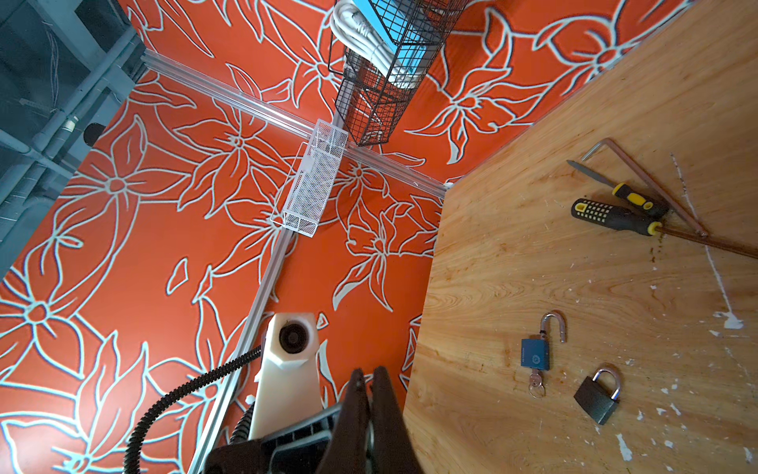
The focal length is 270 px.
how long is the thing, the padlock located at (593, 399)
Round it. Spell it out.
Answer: two inches
